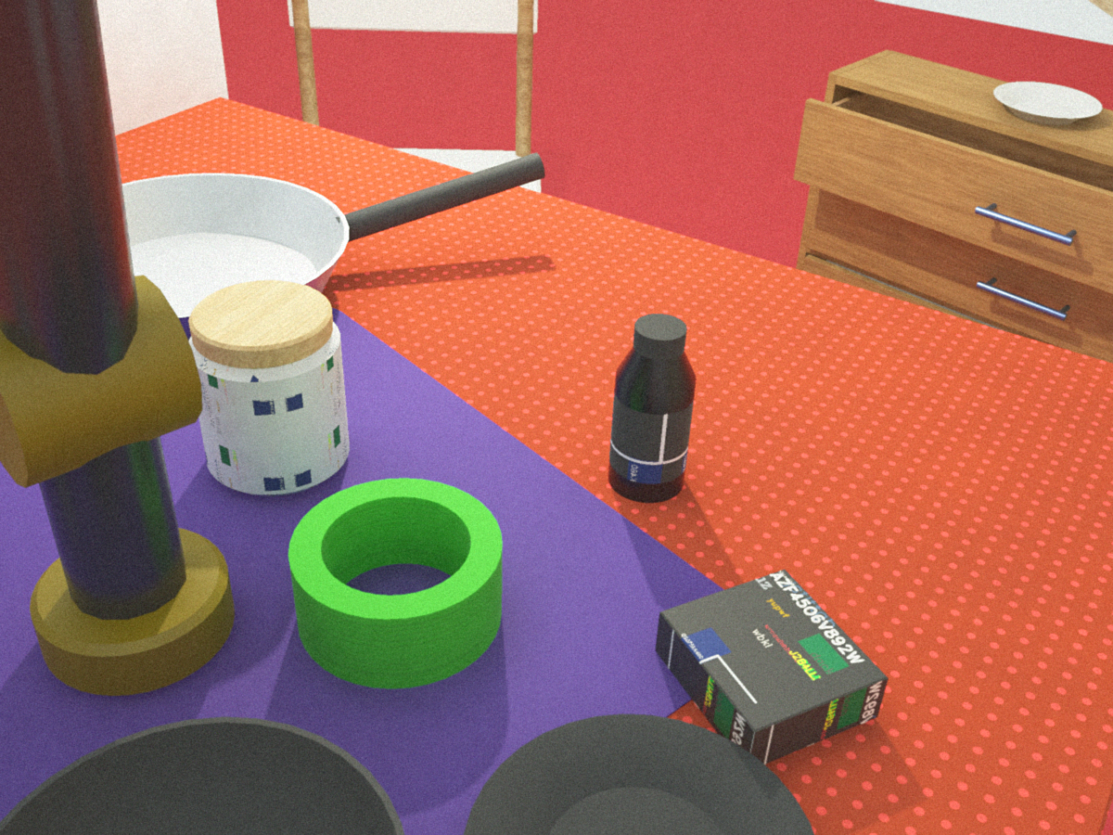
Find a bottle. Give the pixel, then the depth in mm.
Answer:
(652, 412), 665 mm

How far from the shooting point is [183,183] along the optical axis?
962mm

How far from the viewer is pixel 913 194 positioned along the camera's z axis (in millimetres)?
1641

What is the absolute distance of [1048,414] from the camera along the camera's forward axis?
0.797m

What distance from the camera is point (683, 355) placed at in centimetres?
66.4

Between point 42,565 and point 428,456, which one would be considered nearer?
point 42,565

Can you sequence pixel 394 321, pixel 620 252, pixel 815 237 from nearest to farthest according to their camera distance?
pixel 394 321 → pixel 620 252 → pixel 815 237

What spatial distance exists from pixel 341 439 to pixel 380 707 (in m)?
0.193

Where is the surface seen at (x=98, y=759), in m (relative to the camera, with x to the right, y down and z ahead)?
(-0.186, 0.139, 0.471)

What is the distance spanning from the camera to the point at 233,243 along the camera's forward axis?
95.4 cm

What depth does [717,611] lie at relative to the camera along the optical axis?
0.586 m

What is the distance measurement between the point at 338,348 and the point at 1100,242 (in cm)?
116.8

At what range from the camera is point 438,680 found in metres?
0.580

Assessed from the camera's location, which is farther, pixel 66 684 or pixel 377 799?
pixel 66 684

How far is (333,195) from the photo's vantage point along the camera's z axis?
1050 mm

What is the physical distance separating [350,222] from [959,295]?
1132 millimetres

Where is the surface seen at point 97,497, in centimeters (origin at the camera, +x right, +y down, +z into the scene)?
(-20.4, 3.6, 51.7)

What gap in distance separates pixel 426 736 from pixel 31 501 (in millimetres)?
298
